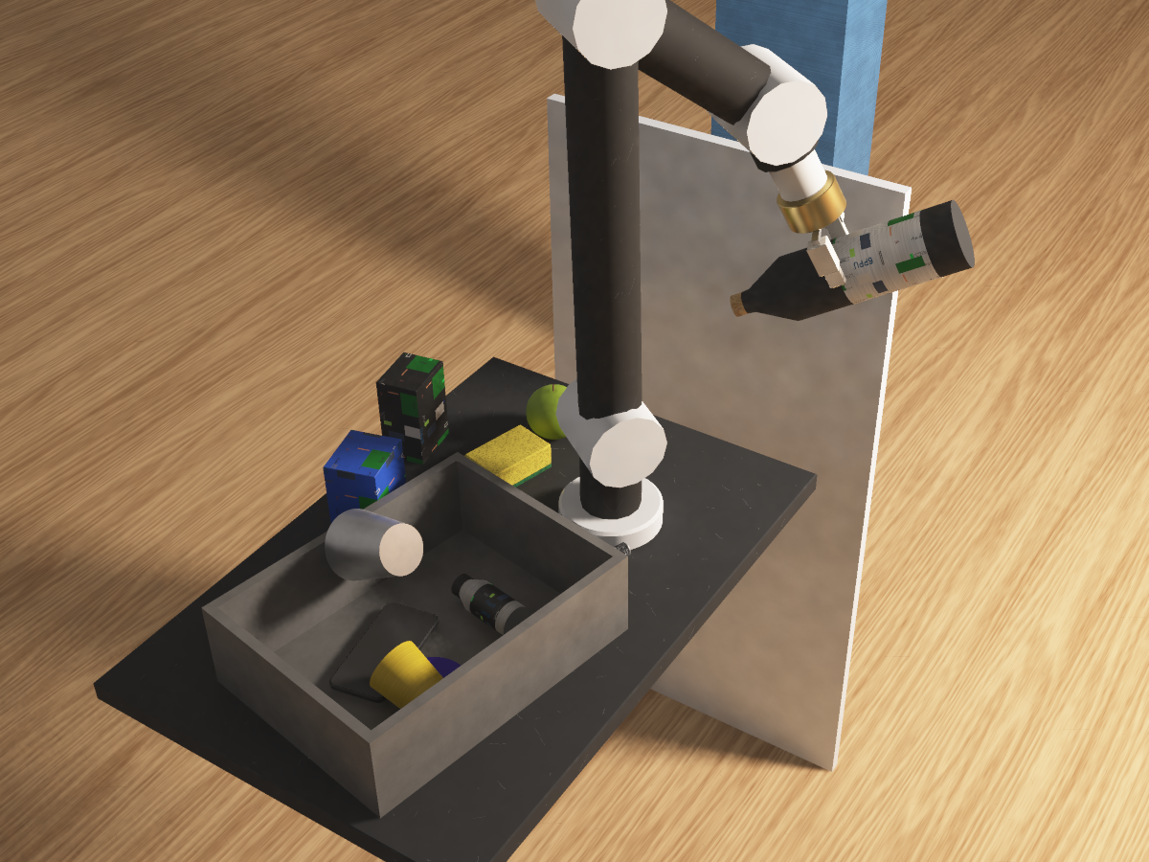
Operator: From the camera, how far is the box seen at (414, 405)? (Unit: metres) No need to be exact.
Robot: I'd estimate 2.1 meters.
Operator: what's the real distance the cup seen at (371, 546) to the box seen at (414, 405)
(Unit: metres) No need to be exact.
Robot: Somewhere around 0.4 meters.
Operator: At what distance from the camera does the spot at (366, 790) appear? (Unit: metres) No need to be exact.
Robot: Depth: 1.7 meters.
